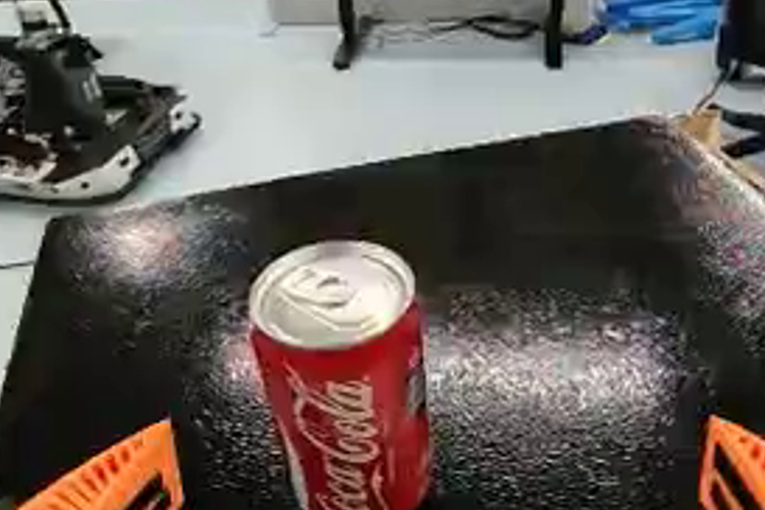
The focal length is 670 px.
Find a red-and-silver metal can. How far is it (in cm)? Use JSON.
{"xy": [334, 306], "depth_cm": 21.3}
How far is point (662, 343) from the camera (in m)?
0.340
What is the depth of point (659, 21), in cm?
283.1
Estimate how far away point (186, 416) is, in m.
0.314
